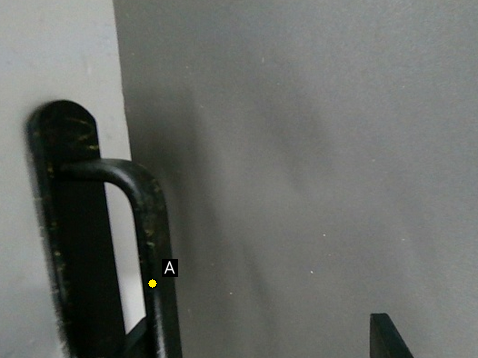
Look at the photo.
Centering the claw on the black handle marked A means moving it 4.0 centimetres to the left and 3.7 centimetres up.
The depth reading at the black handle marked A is 12.6 centimetres.
